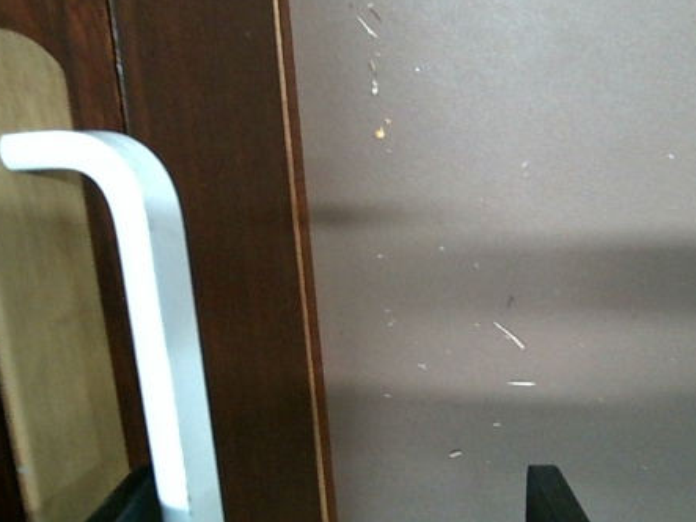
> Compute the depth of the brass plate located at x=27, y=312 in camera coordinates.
That's 13.2 centimeters.
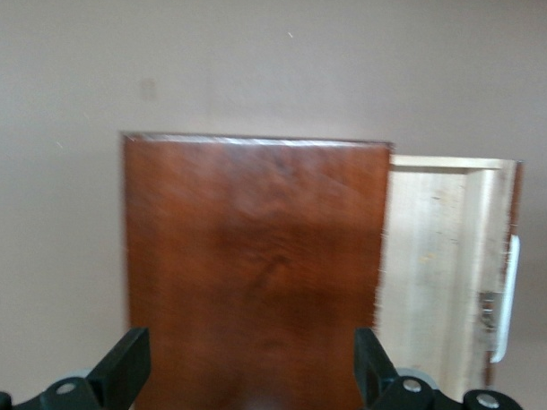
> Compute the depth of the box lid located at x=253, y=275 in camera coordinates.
That's 34.3 centimeters.
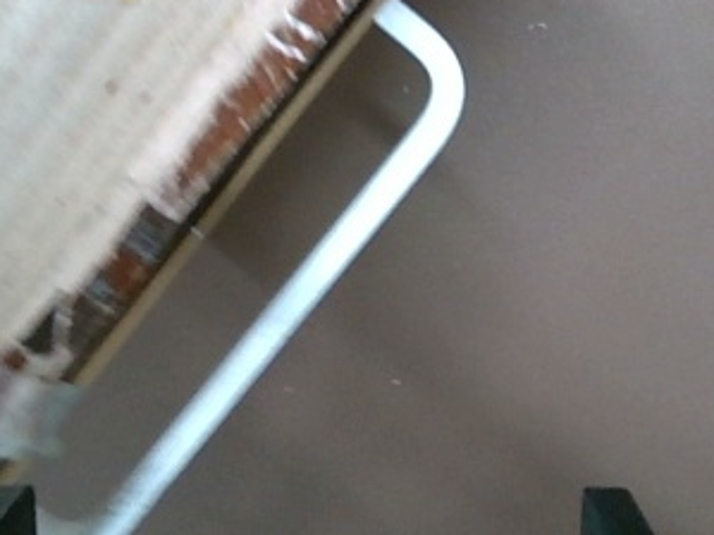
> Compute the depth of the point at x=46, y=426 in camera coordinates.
That's 20.8 centimeters.
